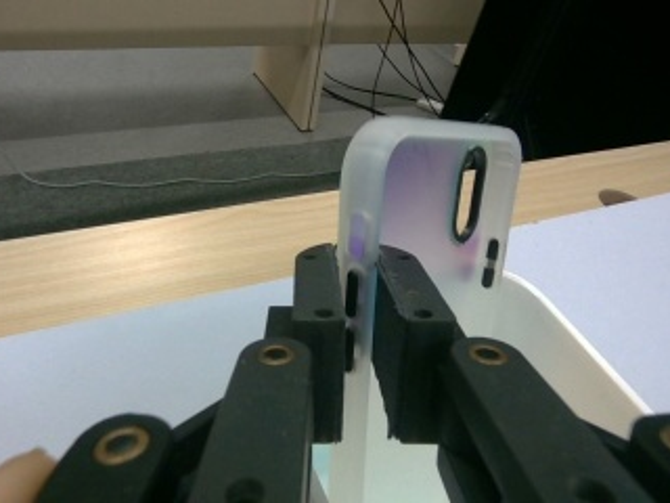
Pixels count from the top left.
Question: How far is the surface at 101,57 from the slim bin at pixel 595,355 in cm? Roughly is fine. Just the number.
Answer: 219

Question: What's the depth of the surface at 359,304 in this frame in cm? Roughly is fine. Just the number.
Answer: 11

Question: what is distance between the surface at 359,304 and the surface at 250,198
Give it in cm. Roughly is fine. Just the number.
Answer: 131

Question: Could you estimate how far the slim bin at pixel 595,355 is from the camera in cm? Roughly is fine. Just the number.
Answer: 12

